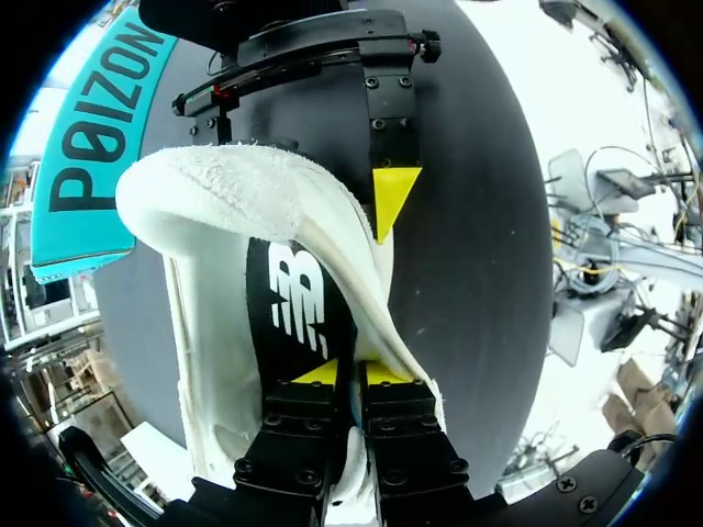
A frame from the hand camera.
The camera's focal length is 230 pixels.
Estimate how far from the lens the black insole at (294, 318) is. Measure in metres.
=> That's 0.111 metres.
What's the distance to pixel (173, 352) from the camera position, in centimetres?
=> Maybe 19.2 centimetres.
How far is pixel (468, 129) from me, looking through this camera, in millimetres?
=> It's 115 millimetres away.
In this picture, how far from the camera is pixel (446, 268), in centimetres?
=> The depth is 13.1 centimetres.
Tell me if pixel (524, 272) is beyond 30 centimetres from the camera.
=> No
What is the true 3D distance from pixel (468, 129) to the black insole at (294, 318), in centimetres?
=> They're about 15.4 centimetres apart.
